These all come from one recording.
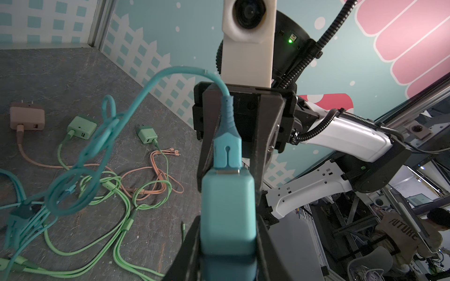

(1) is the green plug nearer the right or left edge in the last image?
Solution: left
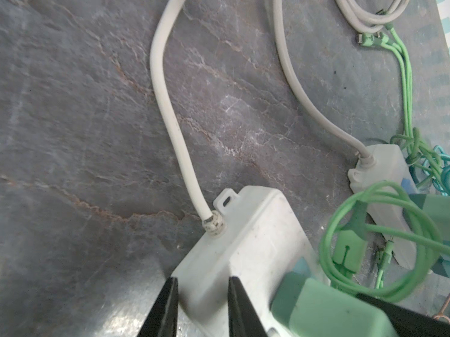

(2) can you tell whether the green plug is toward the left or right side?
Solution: right
